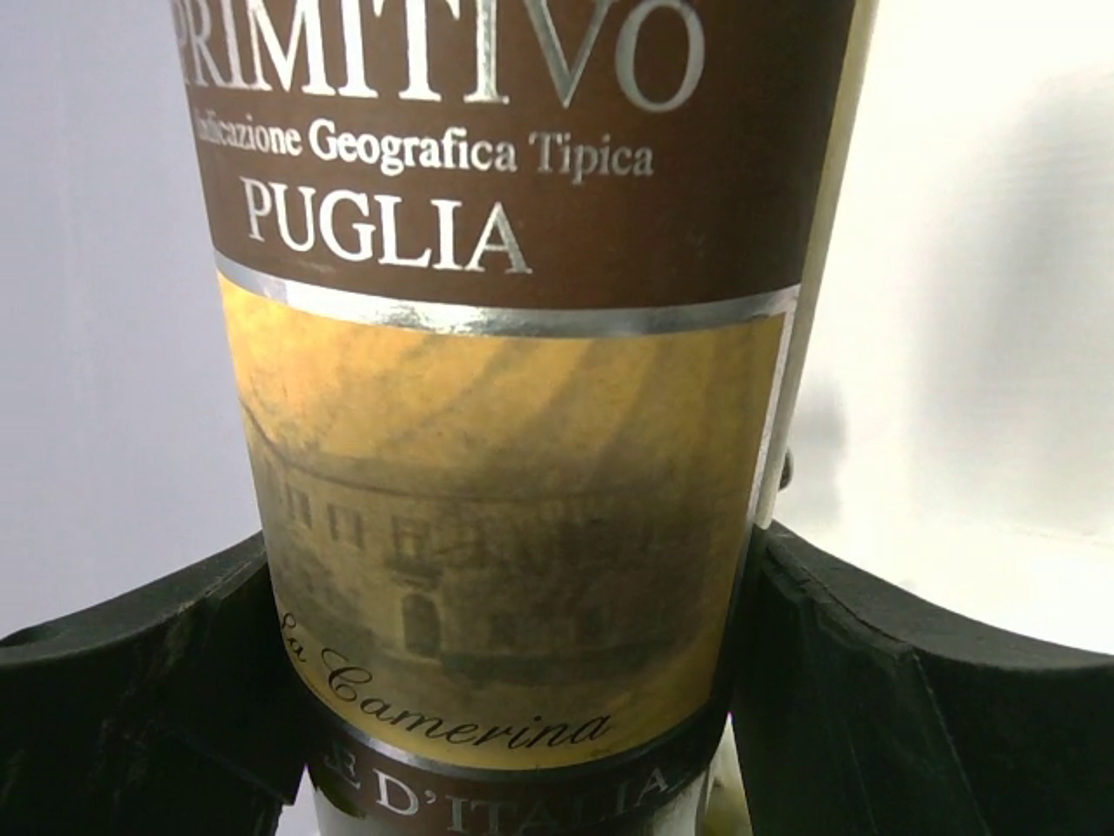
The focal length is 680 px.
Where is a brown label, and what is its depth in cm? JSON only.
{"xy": [570, 155], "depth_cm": 5.2}
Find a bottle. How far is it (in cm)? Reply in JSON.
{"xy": [519, 230], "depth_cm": 5.4}
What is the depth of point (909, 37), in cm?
29.1
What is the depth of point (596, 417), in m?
0.062
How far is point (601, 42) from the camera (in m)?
0.049
